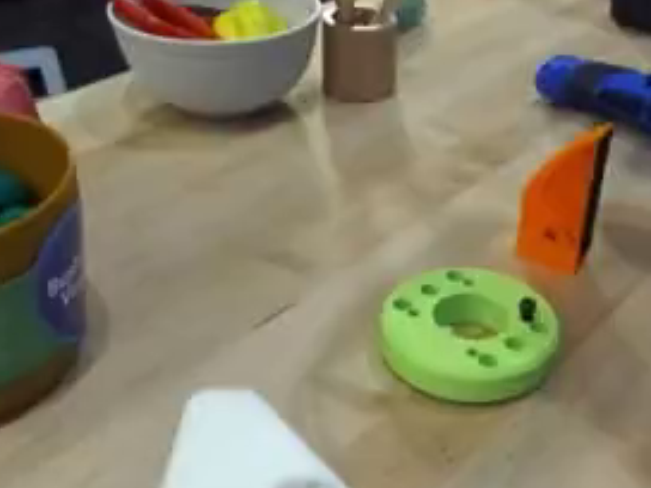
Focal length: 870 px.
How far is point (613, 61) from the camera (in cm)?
77.8
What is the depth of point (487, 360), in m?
0.412
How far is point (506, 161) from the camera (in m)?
0.612
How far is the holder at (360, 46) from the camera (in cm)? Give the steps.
True span ~ 7.0 cm
Edges: (359, 8), (359, 101)
Span in pixels = 101 - 8 = 93 px
Depth = focal length * true span / span in pixels = 870 * 7.0 / 93 = 65.5 cm
